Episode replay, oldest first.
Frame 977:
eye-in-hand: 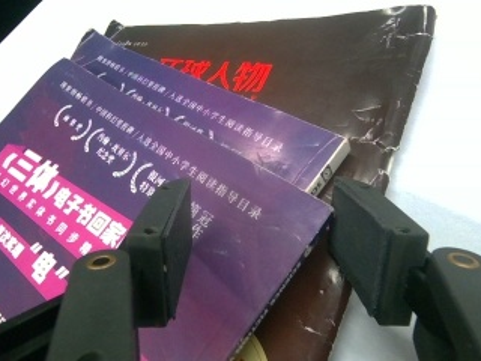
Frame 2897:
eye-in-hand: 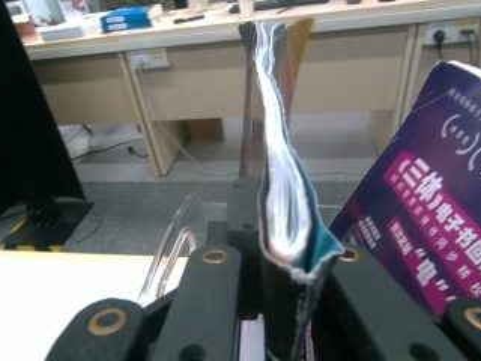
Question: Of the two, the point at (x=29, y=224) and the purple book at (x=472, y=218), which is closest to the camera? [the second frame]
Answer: From the camera's viewpoint, the closer of the point at (x=29, y=224) and the purple book at (x=472, y=218) is the purple book at (x=472, y=218).

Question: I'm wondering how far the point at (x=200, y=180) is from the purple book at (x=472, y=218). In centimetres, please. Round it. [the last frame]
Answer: A string stretched from the purple book at (x=472, y=218) to the point at (x=200, y=180) would measure 157 centimetres.

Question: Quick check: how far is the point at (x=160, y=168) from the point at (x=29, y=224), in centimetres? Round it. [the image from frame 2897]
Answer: A straight line from the point at (x=160, y=168) to the point at (x=29, y=224) would be 67 centimetres long.

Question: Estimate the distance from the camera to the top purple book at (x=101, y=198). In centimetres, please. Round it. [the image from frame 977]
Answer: Looking through the camera, the top purple book at (x=101, y=198) is about 13 centimetres away.

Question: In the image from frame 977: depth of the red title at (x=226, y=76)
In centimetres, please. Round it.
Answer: Relative to the camera, the red title at (x=226, y=76) sits at a depth of 17 centimetres.

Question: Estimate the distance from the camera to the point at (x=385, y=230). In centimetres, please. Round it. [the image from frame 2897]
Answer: From where the picture was taken, the point at (x=385, y=230) is about 21 centimetres away.

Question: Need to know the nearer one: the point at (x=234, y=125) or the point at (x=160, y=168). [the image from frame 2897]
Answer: Of the point at (x=234, y=125) and the point at (x=160, y=168), the lower depth value goes to the point at (x=160, y=168).

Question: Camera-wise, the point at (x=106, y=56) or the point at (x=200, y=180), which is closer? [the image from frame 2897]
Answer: The point at (x=106, y=56) and the point at (x=200, y=180) differ in depth, and the closer of them is the point at (x=106, y=56).

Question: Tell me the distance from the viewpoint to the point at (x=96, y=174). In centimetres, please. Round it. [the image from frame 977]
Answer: The photo places the point at (x=96, y=174) at a depth of 14 centimetres.

